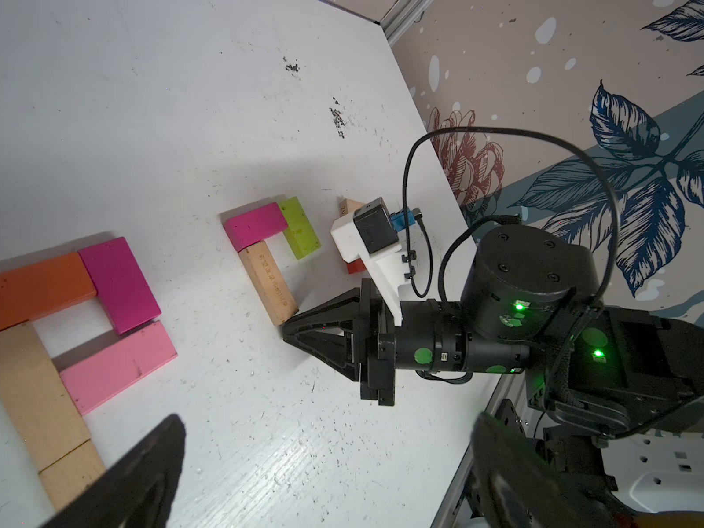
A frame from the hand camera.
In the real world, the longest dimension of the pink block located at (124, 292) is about 2 in.
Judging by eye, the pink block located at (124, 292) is 8 in from the camera.
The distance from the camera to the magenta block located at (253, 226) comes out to 11 in.
